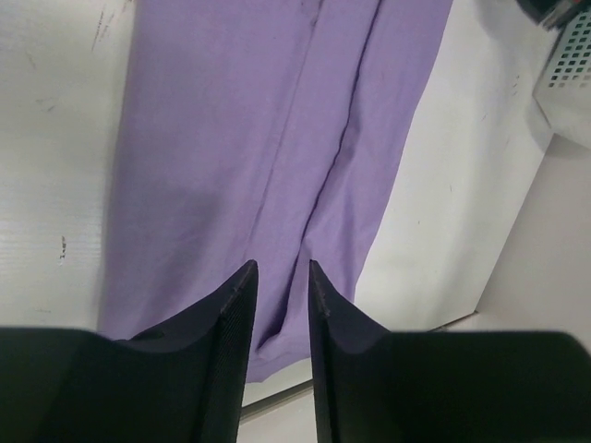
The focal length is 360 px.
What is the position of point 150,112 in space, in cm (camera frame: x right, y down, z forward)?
(-7.4, -5.8, 18.5)

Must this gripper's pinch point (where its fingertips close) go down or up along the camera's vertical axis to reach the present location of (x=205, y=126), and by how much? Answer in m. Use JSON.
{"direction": "up", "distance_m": 0.073}

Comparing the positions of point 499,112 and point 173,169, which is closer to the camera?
point 173,169

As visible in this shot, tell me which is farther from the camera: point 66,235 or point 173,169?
point 173,169

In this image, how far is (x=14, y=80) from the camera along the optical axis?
145mm

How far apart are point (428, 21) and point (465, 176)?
242mm

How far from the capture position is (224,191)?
0.233 metres

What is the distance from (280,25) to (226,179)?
0.098 meters

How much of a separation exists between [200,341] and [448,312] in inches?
26.67

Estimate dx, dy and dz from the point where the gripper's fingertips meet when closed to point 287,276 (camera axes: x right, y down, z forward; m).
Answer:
(-0.001, 0.027, 0.160)

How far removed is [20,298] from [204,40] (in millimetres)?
160

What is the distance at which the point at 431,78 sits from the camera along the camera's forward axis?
34.5 cm

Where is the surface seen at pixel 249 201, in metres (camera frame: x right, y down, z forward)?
(-0.031, -0.016, 0.250)

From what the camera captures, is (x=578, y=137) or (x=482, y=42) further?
(x=578, y=137)

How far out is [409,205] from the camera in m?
0.410

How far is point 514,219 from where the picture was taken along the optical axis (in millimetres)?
732

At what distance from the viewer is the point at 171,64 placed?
182 mm

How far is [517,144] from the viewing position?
579mm

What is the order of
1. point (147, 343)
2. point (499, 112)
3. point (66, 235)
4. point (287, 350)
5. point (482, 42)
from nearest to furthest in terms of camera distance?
point (147, 343)
point (66, 235)
point (287, 350)
point (482, 42)
point (499, 112)

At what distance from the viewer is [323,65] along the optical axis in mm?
248

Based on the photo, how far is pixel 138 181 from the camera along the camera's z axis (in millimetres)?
193

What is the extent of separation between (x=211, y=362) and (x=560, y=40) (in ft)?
2.183

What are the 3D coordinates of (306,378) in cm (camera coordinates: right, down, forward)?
(1.2, 16.8, 39.5)

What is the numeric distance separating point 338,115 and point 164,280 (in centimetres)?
17.2

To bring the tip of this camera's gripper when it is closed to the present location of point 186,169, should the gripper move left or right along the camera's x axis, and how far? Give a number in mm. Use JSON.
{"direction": "left", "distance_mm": 57}

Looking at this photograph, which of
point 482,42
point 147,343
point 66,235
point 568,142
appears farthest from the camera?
point 568,142

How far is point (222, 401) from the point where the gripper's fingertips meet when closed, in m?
0.073
